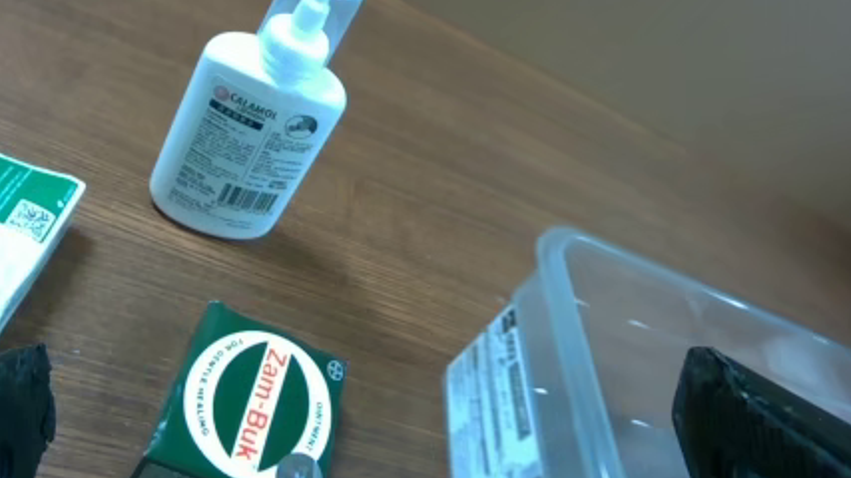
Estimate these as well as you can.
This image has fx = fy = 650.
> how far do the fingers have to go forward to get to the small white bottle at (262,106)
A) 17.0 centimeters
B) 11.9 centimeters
A
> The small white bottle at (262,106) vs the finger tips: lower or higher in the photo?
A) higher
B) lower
A
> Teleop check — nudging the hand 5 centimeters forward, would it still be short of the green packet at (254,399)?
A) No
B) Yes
B
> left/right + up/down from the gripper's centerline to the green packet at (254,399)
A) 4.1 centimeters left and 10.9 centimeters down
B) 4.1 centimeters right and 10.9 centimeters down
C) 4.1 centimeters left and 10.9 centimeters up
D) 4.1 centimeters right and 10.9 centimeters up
A
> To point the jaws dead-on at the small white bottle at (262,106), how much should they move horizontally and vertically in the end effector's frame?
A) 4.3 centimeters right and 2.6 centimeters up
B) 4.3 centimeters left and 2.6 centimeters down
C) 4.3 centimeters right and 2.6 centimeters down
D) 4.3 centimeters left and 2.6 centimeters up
B
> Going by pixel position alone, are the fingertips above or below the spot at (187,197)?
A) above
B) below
B
